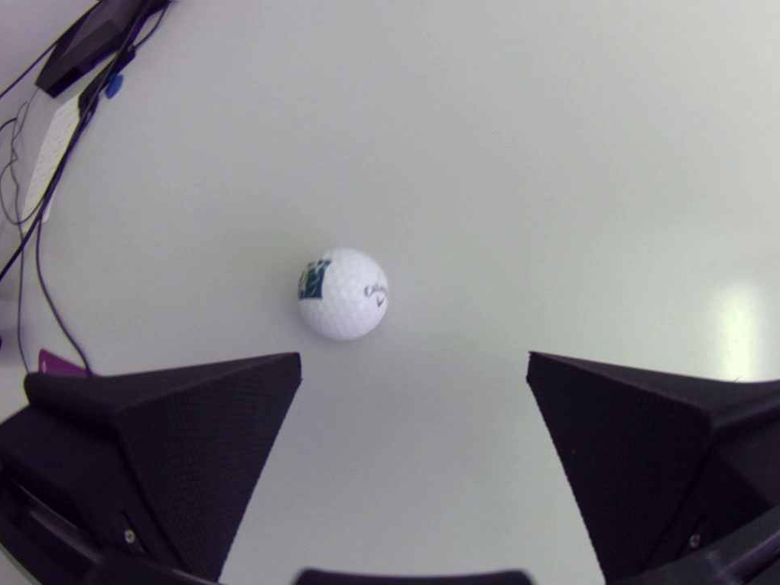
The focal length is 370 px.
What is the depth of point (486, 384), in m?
0.177
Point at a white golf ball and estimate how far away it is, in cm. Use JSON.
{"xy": [342, 291], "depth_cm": 15.5}
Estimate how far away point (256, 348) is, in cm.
19.9
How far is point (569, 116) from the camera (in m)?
0.201
